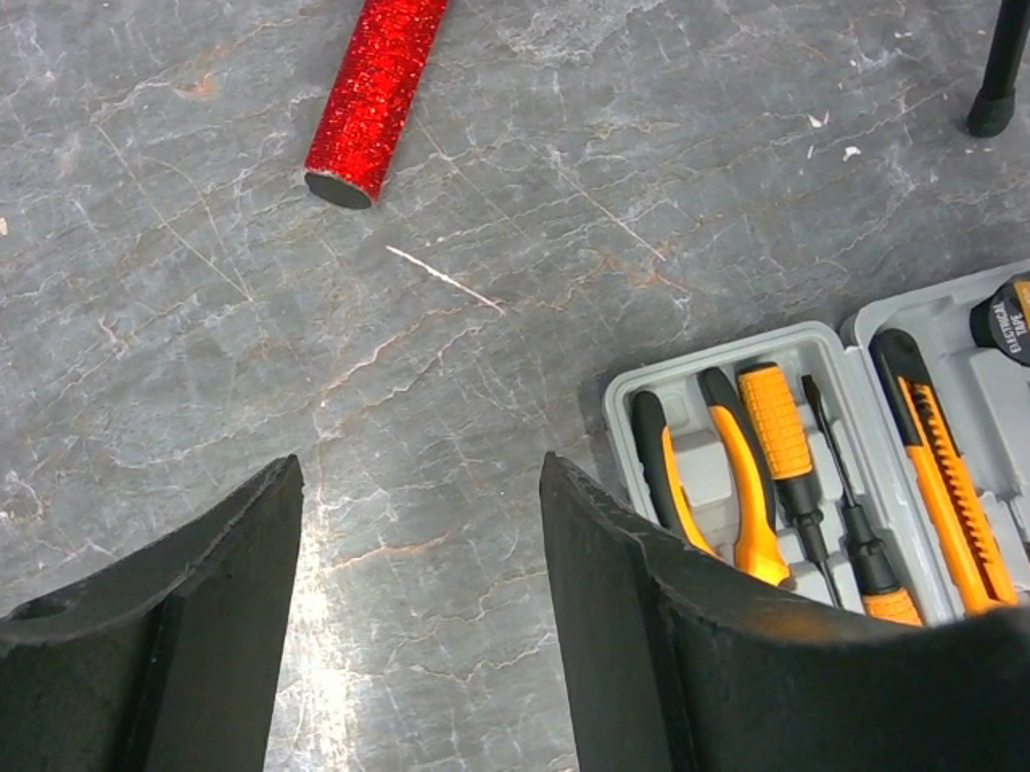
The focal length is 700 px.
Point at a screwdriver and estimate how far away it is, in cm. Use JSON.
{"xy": [763, 386], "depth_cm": 33.1}
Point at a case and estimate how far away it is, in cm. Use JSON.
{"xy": [985, 385], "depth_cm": 33.9}
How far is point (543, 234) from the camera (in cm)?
36.2
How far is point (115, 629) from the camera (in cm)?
6.2
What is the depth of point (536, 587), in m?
0.339
